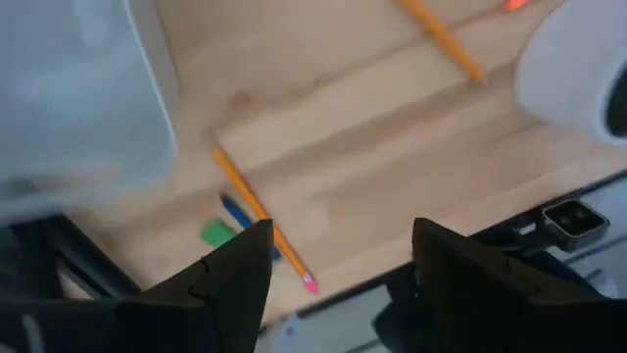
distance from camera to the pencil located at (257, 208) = 0.275 m
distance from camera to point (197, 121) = 0.228 m
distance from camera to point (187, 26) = 0.197 m
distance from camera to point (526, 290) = 0.060 m
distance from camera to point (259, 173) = 0.263 m
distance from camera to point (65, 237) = 0.237 m
